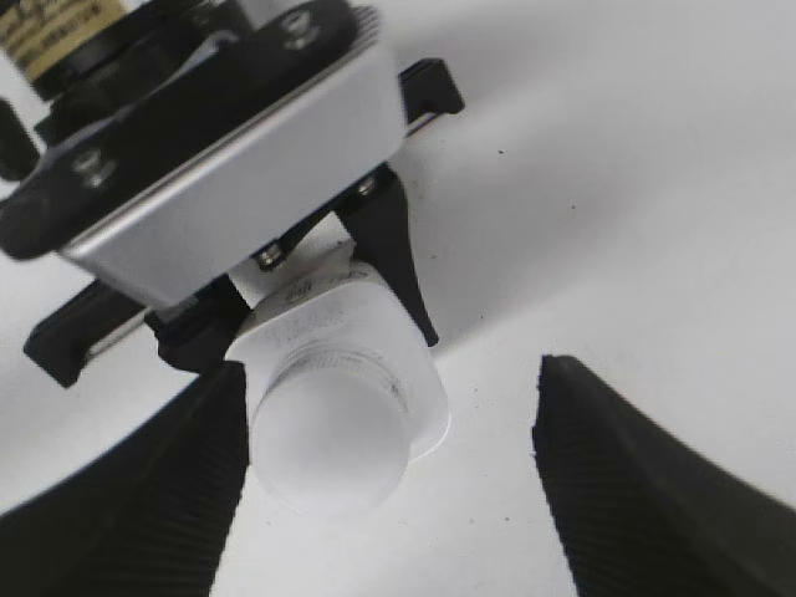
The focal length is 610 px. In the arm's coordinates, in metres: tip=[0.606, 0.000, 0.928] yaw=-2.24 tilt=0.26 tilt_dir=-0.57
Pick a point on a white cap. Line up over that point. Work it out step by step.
White cap: at (330, 440)
Going straight down, the gripper lands at: (396, 340)
Offset right in the image: about -0.016 m
Offset up in the image: about -0.017 m
Image right, in the arm's axes = (cos(yaw), sin(yaw)) = (cos(-2.24), sin(-2.24)) = (-0.620, -0.784)
Image up, in the arm's axes = (-sin(yaw), cos(yaw)) = (0.784, -0.620)
Move = offset right * image right + offset up * image up = -0.016 * (-0.620, -0.784) + (-0.017) * (0.784, -0.620) = (-0.003, 0.023) m
Target = tip + move = (0.606, 0.000) + (-0.003, 0.023) = (0.603, 0.023) m
Distance to move = sqrt((-0.003)^2 + 0.023^2) = 0.023 m
Lined up before moving (within 0.02 m)? 0.023 >= 0.02, so no
